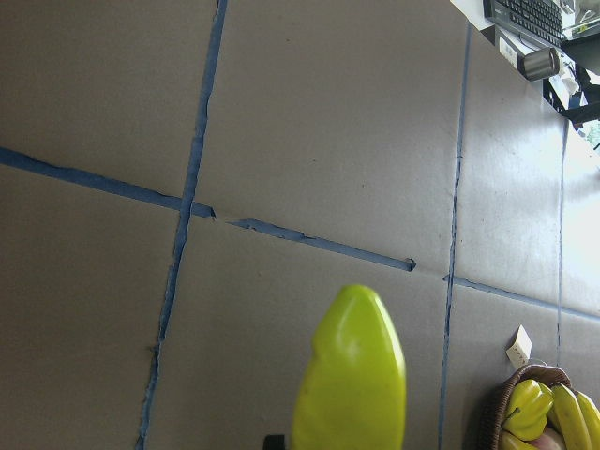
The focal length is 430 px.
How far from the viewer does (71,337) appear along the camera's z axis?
0.286 meters

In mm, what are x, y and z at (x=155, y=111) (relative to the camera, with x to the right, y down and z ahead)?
(-110, -88, 331)

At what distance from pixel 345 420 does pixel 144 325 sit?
0.234 meters

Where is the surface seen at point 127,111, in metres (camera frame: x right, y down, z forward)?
(-0.126, -0.084, 0.317)

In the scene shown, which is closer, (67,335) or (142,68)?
(67,335)

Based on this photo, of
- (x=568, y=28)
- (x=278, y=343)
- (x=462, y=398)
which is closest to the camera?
(x=278, y=343)

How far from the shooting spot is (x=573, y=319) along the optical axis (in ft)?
2.908

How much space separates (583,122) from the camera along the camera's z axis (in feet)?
3.424

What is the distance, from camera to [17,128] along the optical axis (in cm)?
27.2

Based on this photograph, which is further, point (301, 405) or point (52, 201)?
point (52, 201)

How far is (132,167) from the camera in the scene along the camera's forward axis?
1.043 feet

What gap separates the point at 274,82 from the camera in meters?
0.408

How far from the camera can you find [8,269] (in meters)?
0.265

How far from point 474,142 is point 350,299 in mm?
585

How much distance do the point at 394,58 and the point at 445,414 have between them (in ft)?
1.502

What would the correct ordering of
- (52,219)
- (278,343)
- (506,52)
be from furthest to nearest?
(506,52) > (278,343) > (52,219)

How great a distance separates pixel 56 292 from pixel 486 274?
0.577 metres

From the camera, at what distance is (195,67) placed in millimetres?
355

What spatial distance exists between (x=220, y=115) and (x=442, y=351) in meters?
0.414

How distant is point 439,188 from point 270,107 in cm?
28.6

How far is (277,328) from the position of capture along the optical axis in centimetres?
39.6

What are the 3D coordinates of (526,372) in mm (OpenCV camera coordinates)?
(338, 218, 649)

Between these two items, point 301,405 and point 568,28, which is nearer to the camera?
point 301,405
